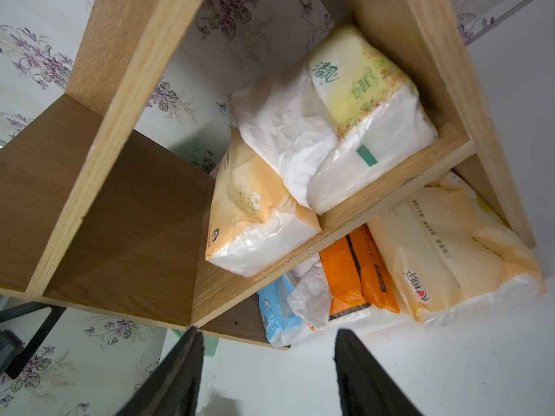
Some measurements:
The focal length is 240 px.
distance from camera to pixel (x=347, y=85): 157 mm.
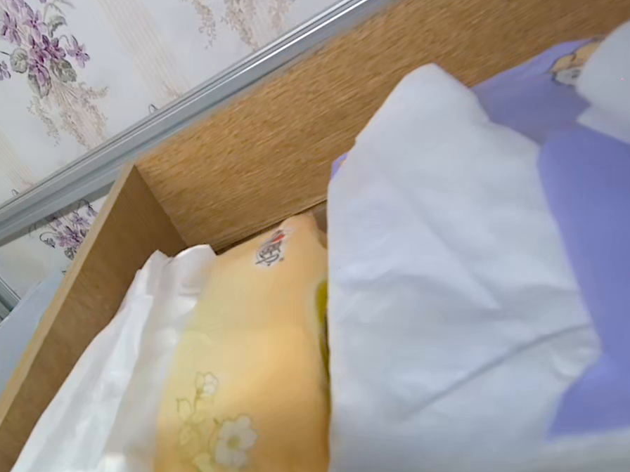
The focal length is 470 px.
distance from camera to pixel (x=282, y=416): 119 mm.
